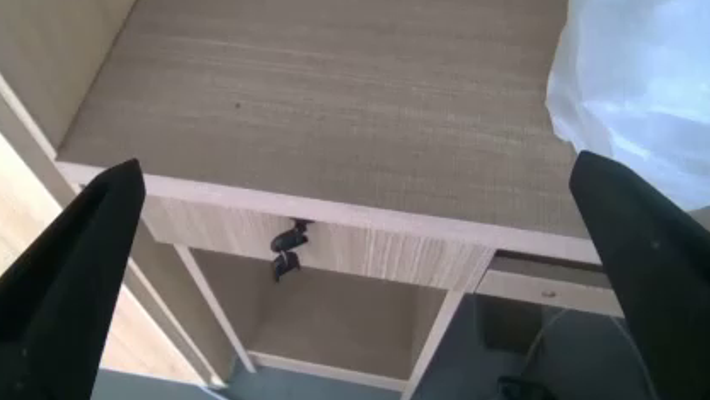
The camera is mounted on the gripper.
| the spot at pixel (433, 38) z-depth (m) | 0.454 |
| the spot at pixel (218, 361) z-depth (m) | 0.905 |
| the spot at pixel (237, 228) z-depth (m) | 0.454 |
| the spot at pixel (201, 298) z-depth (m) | 0.744 |
